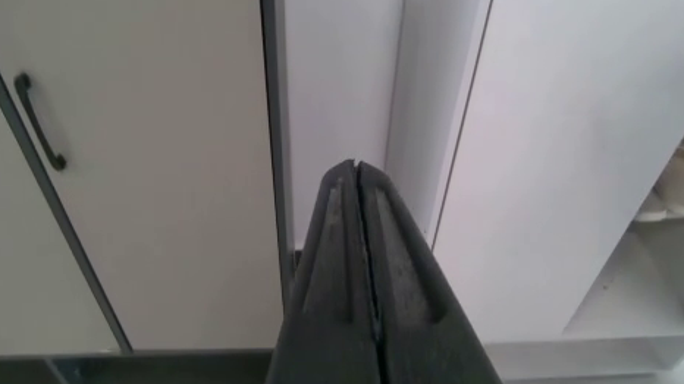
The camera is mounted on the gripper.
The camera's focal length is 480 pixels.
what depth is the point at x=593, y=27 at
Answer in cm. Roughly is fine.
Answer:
44 centimetres.
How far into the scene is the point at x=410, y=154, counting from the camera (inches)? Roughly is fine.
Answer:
26 inches.
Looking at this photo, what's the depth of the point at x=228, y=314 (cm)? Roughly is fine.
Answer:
67 centimetres.
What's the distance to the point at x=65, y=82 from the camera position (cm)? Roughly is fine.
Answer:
43 centimetres.
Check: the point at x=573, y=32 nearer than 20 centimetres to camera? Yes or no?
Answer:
No.
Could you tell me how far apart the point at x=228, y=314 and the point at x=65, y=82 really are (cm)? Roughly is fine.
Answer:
38 centimetres.
